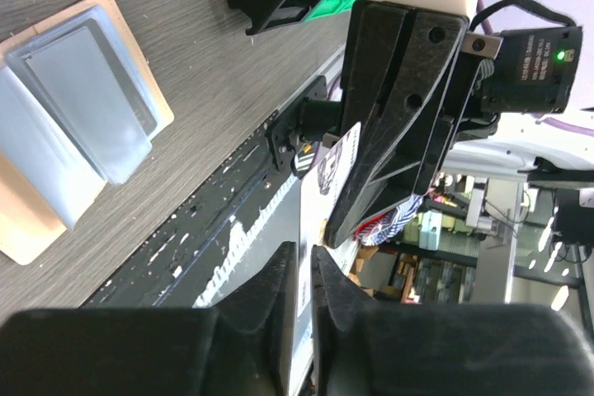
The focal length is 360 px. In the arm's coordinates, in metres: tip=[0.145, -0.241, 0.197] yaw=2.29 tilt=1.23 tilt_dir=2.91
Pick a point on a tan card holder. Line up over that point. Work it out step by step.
Tan card holder: at (4, 210)
Where the gripper would land: (47, 197)
Error right in the picture: about -0.018 m
Error up in the picture: about -0.004 m
Picture right, in the arm's axes = (cos(yaw), sin(yaw)) = (cos(2.29), sin(2.29)) = (-0.659, 0.752)
Picture up, in the arm's axes = (-sin(yaw), cos(yaw)) = (-0.752, -0.659)
Move = error right * picture right + error up * picture up = -0.018 * (-0.659, 0.752) + (-0.004) * (-0.752, -0.659) = (0.015, -0.011) m
Goal = tip + move = (0.145, -0.241) + (0.015, -0.011) = (0.160, -0.252) m
Length of the move = sqrt(0.015^2 + (-0.011)^2) = 0.019 m
Lined up to begin with (within 0.02 m)? 0.019 < 0.02, so yes
